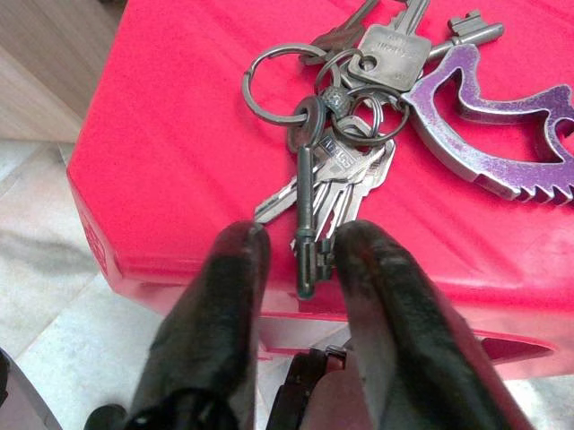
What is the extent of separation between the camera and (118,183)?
12.6cm

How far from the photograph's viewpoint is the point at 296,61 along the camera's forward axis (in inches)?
5.14

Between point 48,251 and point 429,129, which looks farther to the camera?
point 48,251

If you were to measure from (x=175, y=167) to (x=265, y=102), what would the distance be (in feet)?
0.126

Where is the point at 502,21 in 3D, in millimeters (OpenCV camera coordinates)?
(76, -65, 123)

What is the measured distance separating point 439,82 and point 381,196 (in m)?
0.038

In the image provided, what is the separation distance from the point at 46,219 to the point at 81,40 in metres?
0.367

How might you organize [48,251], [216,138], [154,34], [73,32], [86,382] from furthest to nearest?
[48,251]
[86,382]
[73,32]
[154,34]
[216,138]

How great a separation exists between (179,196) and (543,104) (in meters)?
0.116

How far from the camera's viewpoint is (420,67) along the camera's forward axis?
0.110 m

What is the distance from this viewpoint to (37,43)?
42.7 centimetres

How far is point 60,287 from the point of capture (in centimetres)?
62.3

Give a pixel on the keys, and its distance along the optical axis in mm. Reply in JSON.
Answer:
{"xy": [359, 133], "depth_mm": 116}

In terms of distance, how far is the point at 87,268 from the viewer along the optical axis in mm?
628

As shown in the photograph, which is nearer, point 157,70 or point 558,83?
point 558,83

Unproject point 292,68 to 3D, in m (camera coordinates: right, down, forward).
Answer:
(0.003, -0.050, 0.129)

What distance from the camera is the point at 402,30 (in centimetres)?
11.7

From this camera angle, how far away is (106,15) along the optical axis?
51.3 cm

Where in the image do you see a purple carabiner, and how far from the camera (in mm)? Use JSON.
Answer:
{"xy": [489, 116], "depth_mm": 107}
